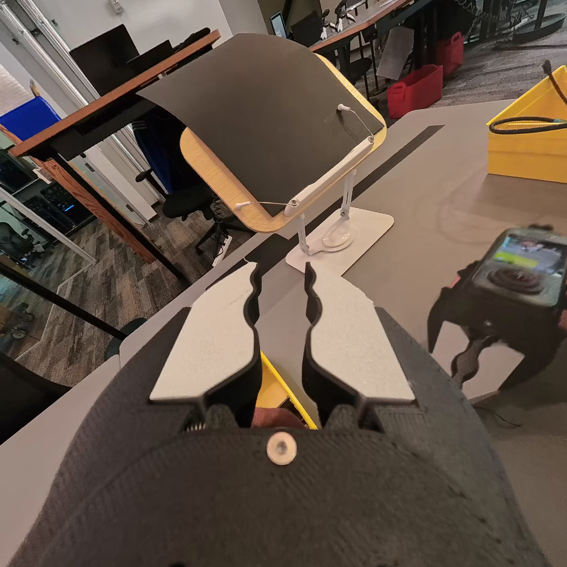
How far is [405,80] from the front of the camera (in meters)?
2.429

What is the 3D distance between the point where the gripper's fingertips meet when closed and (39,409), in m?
1.099

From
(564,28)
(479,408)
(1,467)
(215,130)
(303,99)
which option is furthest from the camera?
(564,28)

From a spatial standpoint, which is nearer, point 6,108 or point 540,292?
point 540,292

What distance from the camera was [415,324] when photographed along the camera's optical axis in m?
0.360

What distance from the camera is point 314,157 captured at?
0.414 m

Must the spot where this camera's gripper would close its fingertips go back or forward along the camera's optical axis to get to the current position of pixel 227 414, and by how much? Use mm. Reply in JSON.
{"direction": "back", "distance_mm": 85}

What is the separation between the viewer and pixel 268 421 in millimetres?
305

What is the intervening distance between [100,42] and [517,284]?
1.938m

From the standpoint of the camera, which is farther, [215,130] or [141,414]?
[215,130]

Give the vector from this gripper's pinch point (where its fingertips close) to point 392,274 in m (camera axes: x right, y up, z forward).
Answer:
(0.198, 0.006, 0.292)

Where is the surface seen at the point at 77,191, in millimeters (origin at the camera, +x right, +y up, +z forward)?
(-1793, 799, 2067)

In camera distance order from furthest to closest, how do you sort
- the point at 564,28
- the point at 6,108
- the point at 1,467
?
the point at 564,28 > the point at 6,108 > the point at 1,467

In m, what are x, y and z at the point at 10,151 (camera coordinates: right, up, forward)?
(-1.252, 0.606, 1.090)

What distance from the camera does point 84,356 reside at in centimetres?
197.7

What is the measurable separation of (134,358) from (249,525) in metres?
0.054

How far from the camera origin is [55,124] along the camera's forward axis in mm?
1103

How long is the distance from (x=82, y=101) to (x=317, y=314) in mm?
4569

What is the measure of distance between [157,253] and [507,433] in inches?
83.34

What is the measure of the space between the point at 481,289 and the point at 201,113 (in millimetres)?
486

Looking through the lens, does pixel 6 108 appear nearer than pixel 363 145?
No

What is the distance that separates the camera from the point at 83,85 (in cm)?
305.7

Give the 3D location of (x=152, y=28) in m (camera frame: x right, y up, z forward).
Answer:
(-1.779, 3.465, 3.232)

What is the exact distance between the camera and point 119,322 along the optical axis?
2112 millimetres

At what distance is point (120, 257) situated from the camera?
3.214 metres

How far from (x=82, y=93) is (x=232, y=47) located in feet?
13.504

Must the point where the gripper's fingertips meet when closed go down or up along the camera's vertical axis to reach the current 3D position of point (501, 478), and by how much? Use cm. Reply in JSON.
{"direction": "down", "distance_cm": 5.0}
